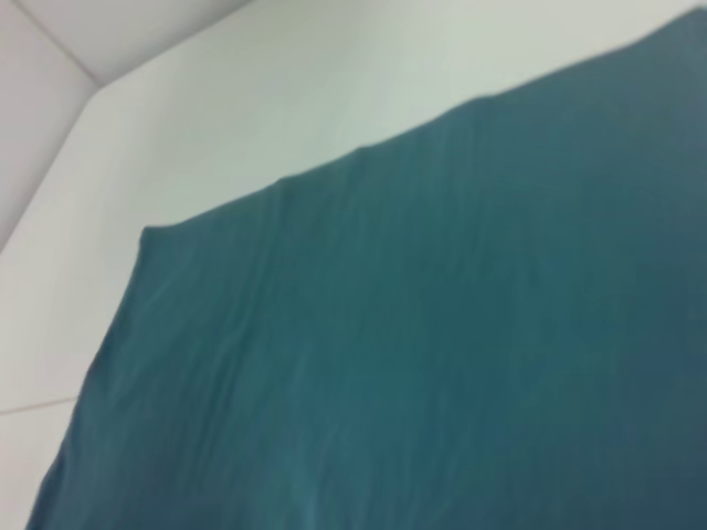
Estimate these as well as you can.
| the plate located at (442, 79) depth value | not in the image |
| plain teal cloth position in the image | (442, 352) |
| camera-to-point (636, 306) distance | 338 mm |
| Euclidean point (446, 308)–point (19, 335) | 540 mm |
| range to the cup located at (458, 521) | cup not visible |
